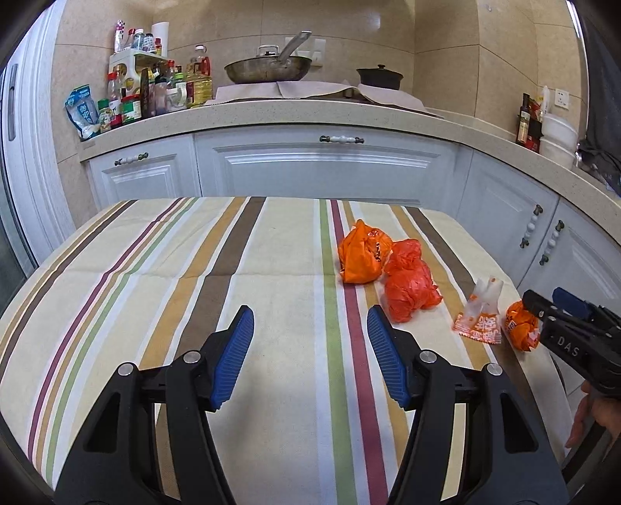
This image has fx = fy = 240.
How far back from the lens is the point at column 384, row 114? Use inches. 21.1 inches.
For my depth test, please say which of the point at column 297, row 300 and the point at column 447, row 265 is the farther object. The point at column 447, row 265.
Which of these two is further from the camera: the point at column 257, row 415, the point at column 116, row 158? The point at column 116, row 158.
Has the point at column 148, row 146 got more than 30 inches of space between it and the camera? No.
How far from the camera would you say the point at column 261, row 118 is? Use inches. 20.1 inches.
